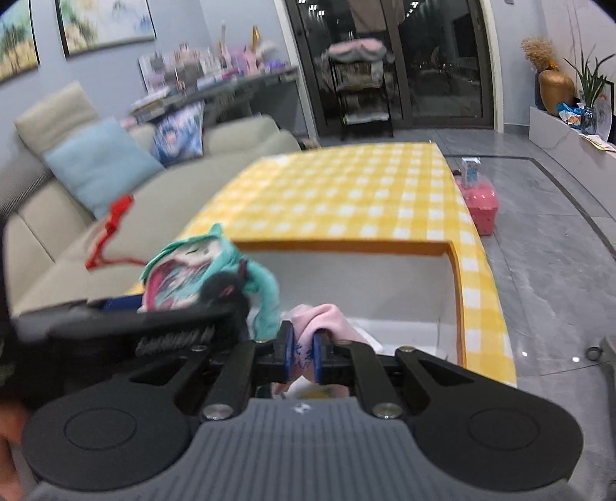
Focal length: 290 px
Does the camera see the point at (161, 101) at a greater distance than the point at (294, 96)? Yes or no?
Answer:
No.
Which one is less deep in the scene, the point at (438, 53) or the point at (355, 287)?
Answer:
point at (355, 287)
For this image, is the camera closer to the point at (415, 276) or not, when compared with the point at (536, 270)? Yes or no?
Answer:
Yes.
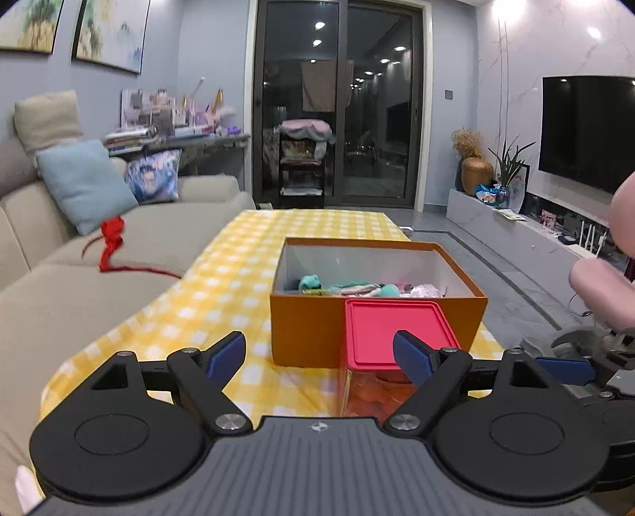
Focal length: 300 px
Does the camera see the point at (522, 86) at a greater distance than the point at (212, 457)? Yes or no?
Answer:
Yes.
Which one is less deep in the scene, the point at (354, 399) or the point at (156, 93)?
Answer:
point at (354, 399)
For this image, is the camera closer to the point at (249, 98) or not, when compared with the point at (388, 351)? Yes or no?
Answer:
No.
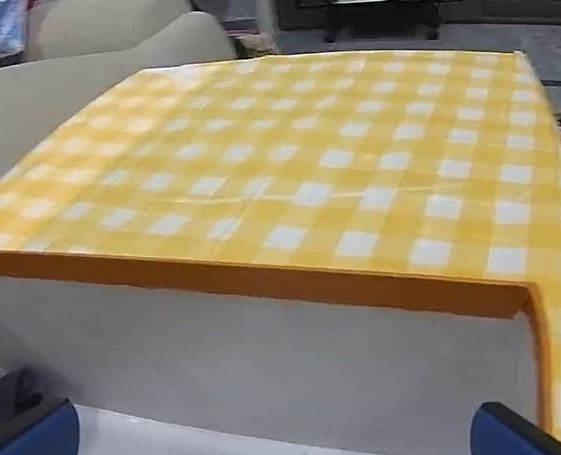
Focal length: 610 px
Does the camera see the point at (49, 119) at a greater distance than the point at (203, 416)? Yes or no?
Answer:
Yes.
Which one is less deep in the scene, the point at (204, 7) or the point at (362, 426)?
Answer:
point at (362, 426)
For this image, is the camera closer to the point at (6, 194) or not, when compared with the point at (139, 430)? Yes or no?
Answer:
No.
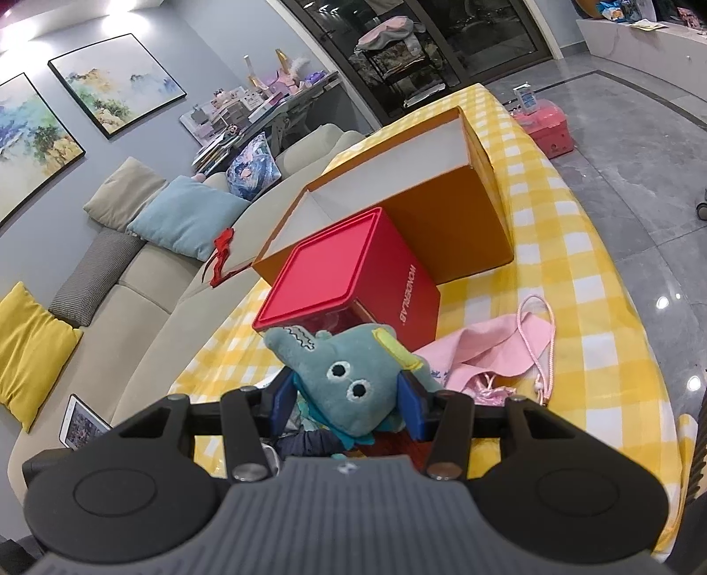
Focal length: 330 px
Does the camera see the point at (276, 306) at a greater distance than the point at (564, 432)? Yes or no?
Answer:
Yes.
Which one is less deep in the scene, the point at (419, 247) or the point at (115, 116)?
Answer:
point at (419, 247)
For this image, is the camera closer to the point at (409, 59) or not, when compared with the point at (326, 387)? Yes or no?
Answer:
No.
